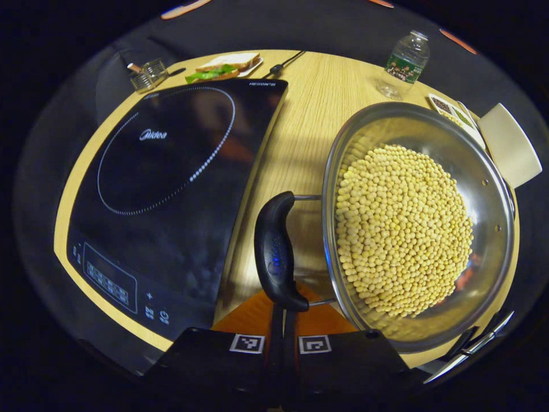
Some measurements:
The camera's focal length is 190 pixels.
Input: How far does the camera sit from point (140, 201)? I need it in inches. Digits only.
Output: 6.0
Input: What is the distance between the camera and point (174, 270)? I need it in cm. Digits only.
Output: 13.2
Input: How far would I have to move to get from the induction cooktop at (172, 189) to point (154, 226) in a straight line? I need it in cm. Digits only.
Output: 4.4
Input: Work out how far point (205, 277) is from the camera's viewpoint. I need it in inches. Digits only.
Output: 5.2
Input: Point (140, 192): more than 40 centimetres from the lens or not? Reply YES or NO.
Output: NO.
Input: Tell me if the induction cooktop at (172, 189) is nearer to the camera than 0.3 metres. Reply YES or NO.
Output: YES.
